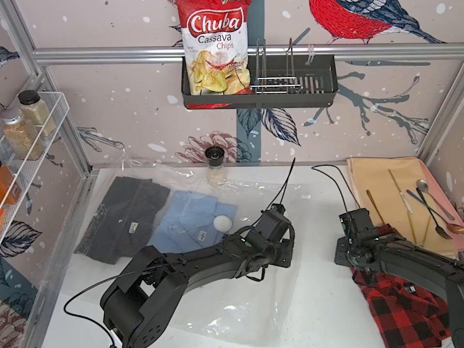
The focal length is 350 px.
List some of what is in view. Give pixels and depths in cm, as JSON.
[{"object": "clear plastic vacuum bag", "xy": [179, 209], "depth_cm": 105.3}, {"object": "pink tray", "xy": [456, 230], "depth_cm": 103.5}, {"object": "gold spoon", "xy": [369, 196], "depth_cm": 114.0}, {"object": "black spoon", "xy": [440, 232], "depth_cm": 105.0}, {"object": "gold chopstick", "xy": [410, 211], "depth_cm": 109.3}, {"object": "white bag valve", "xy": [221, 223], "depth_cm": 104.3}]
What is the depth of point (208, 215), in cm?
107.8
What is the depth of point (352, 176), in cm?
118.2
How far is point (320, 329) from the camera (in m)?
0.870
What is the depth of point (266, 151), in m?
1.262
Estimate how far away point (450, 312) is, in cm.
49.8
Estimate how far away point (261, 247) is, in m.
0.735
